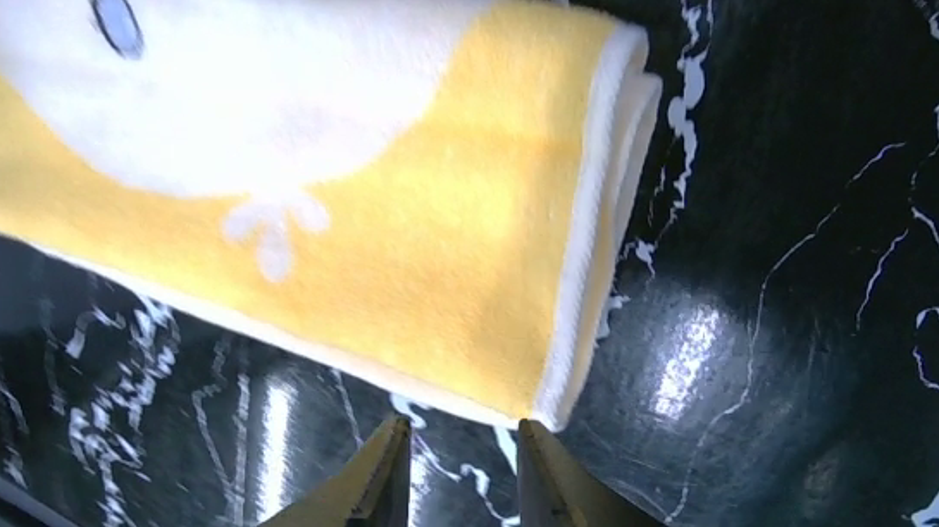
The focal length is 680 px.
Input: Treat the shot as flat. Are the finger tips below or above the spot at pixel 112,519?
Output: above
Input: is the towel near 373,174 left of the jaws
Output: yes
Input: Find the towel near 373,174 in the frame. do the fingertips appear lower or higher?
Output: lower
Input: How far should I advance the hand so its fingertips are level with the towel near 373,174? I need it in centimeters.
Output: 7.6 centimeters
